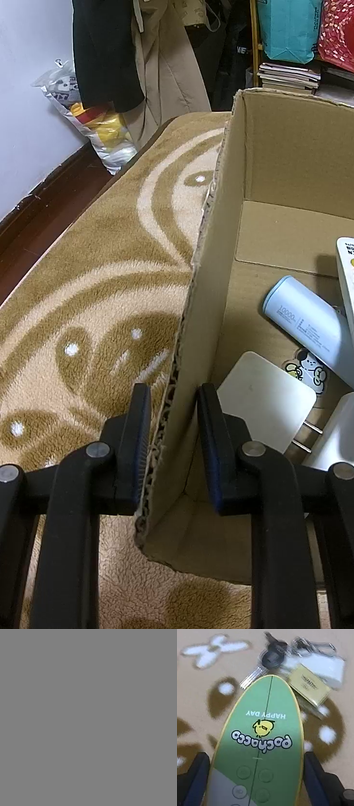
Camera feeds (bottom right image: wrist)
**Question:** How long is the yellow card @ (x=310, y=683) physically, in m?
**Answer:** 0.051 m

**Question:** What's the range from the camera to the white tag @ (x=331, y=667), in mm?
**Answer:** 232 mm

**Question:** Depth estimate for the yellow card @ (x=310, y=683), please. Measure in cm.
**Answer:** 22.0 cm

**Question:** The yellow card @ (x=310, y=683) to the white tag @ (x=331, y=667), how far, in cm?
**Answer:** 4.0 cm

